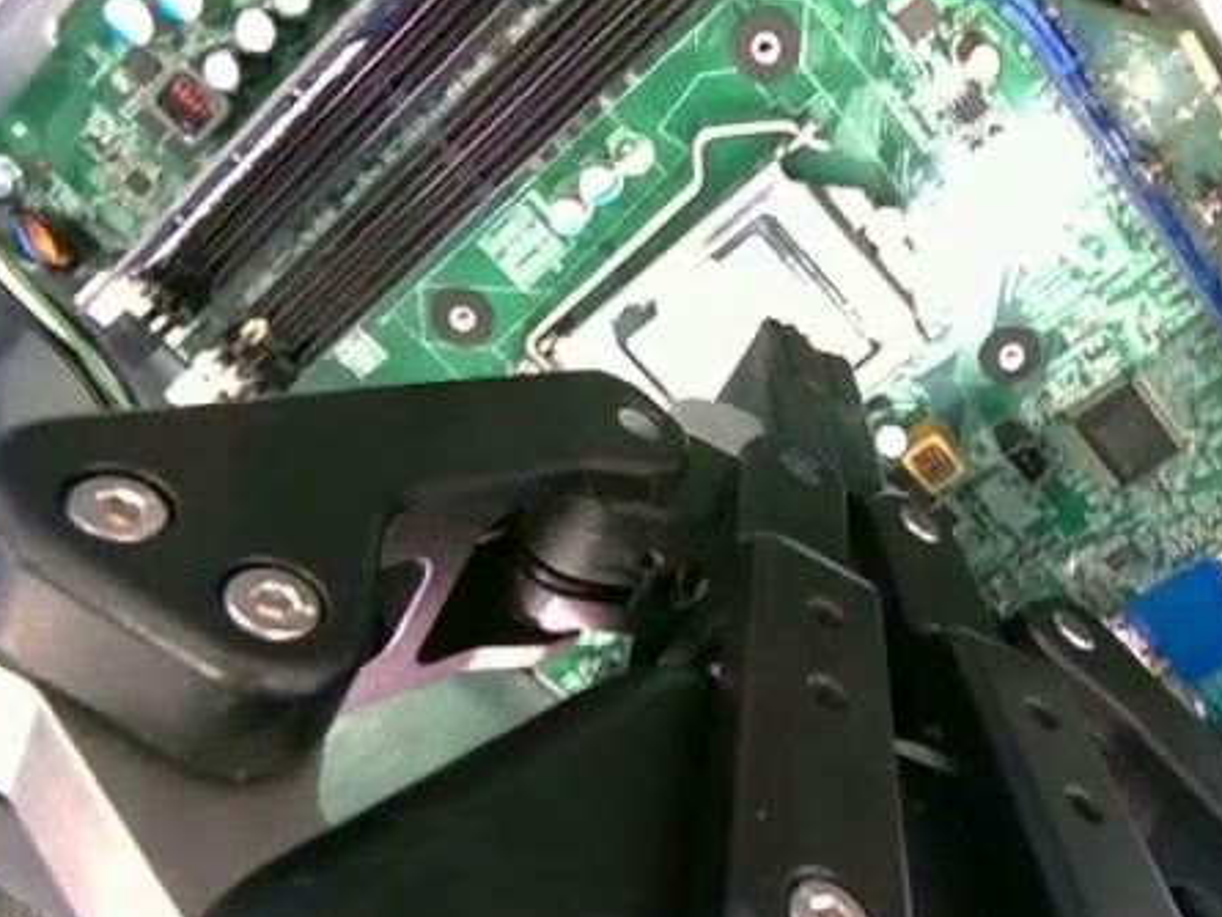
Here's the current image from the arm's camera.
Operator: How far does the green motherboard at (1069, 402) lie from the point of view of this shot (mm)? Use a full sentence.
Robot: The green motherboard at (1069, 402) is at a depth of 219 millimeters.
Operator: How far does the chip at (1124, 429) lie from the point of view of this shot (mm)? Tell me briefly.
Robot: The chip at (1124, 429) is at a depth of 220 millimeters.
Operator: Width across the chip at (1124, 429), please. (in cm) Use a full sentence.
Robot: Side to side, the width of the chip at (1124, 429) is about 1.5 centimeters.
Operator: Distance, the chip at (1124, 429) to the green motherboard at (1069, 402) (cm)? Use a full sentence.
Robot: The actual distance between the chip at (1124, 429) and the green motherboard at (1069, 402) is close to 1.3 centimeters.
